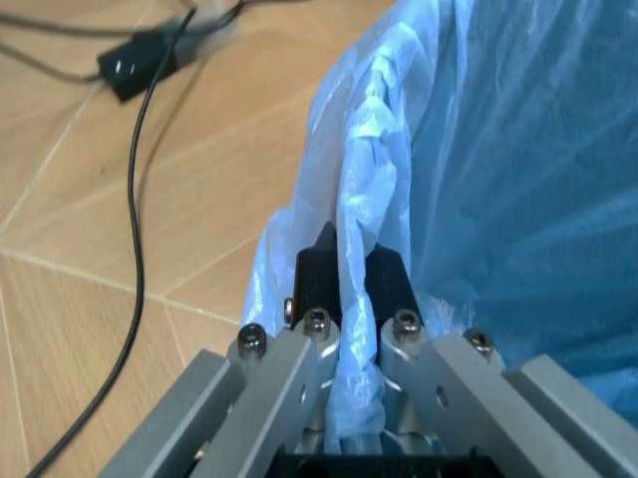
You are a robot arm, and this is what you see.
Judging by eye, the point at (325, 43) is 53.5 cm from the camera.
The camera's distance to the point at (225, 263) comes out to 36.1 cm.
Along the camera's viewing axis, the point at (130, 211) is 36.8 cm out.
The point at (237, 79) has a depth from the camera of 48.2 cm.
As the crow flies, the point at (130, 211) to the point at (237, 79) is 21.6 cm.
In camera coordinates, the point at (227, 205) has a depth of 39.1 cm.
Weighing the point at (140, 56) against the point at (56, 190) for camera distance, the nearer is the point at (56, 190).
